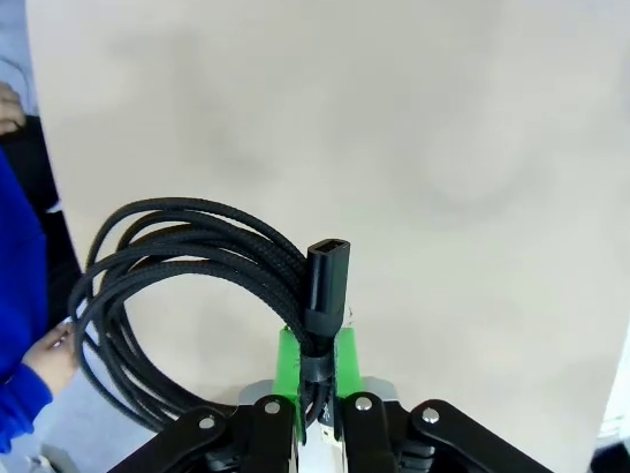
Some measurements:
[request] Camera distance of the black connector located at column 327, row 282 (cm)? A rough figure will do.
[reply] The depth is 13 centimeters.
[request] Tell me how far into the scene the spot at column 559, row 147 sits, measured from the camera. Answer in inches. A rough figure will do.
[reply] I'd estimate 12 inches.
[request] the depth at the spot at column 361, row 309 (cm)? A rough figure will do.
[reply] Roughly 39 centimeters.
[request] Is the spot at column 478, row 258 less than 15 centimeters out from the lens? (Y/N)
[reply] N.
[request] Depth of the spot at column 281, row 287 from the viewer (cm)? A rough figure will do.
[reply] Depth: 14 centimeters.
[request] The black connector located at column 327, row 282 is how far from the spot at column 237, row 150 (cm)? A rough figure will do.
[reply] Approximately 25 centimeters.
